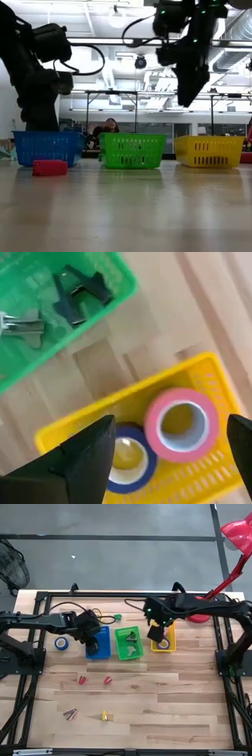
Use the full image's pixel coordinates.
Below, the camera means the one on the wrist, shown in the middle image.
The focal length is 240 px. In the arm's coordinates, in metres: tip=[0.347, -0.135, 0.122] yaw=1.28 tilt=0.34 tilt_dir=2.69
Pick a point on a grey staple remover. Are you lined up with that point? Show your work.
Grey staple remover: pixel (1, 323)
Where the gripper would land: (159, 405)
Error right in the image ≈ -0.119 m
Error up in the image ≈ 0.063 m
Image right, in the arm's axes = (cos(yaw), sin(yaw)) = (cos(1.28), sin(1.28)) = (0.287, 0.958)
Image up, in the arm's axes = (-sin(yaw), cos(yaw)) = (-0.958, 0.287)
Move = error right × image right + error up × image up = -0.119 × (0.287, 0.958) + 0.063 × (-0.958, 0.287) = (-0.095, -0.096) m
Target = tip + move = (0.347, -0.135) + (-0.095, -0.096) = (0.252, -0.231) m
Distance to move = √((-0.095)² + (-0.096)²) = 0.135 m
Lined up (within 0.02 m)? 0.135 ≥ 0.02, so no
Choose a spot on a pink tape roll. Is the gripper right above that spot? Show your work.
Pink tape roll: pixel (181, 424)
Where the gripper would land: (159, 405)
Error right in the image ≈ 0.026 m
Error up in the image ≈ -0.025 m
Image right, in the arm's axes = (cos(yaw), sin(yaw)) = (cos(1.28), sin(1.28)) = (0.287, 0.958)
Image up, in the arm's axes = (-sin(yaw), cos(yaw)) = (-0.958, 0.287)
Move = error right × image right + error up × image up = 0.026 × (0.287, 0.958) + (-0.025) × (-0.958, 0.287) = (0.031, 0.018) m
Target = tip + move = (0.347, -0.135) + (0.031, 0.018) = (0.378, -0.117) m
Distance to move = √(0.031² + 0.018²) = 0.036 m
Lined up (within 0.02 m)? 0.036 ≥ 0.02, so no
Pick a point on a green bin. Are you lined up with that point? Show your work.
Green bin: pixel (2, 354)
Where the gripper would land: (159, 405)
Error right in the image ≈ -0.145 m
Error up in the image ≈ 0.043 m
Image right, in the arm's axes = (cos(yaw), sin(yaw)) = (cos(1.28), sin(1.28)) = (0.287, 0.958)
Image up, in the arm's axes = (-sin(yaw), cos(yaw)) = (-0.958, 0.287)
Move = error right × image right + error up × image up = -0.145 × (0.287, 0.958) + 0.043 × (-0.958, 0.287) = (-0.083, -0.127) m
Target = tip + move = (0.347, -0.135) + (-0.083, -0.127) = (0.264, -0.262) m
Distance to move = √((-0.083)² + (-0.127)²) = 0.152 m
Lined up (within 0.02 m)? 0.152 ≥ 0.02, so no
